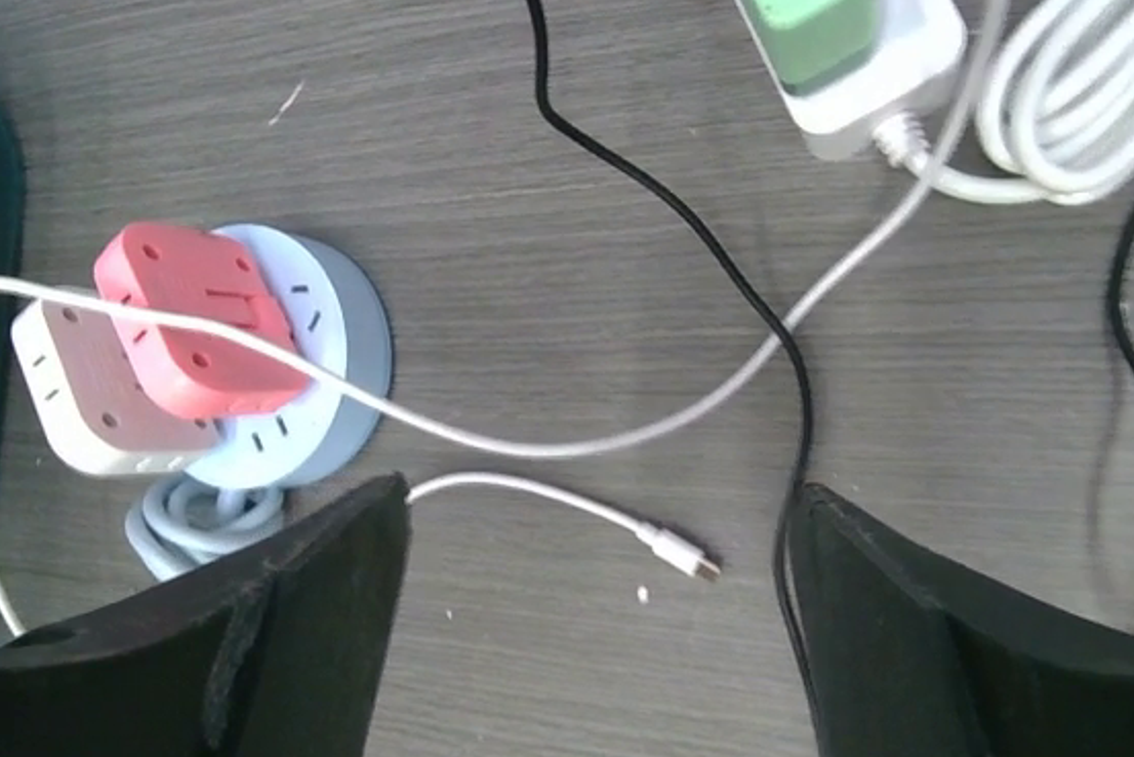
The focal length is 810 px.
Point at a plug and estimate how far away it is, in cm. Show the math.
Pixel: (105, 427)
Edge pixels: (15, 318), (164, 471)
Size in the image = √((164 − 15)² + (471 − 318)²) = 214 px
Real size ≈ 6.6 cm
Depth = focal length × real size / size in the image = 810 × 6.6 / 214 = 25.0 cm
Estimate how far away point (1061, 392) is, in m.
0.23
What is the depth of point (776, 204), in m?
0.26
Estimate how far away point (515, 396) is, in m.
0.29
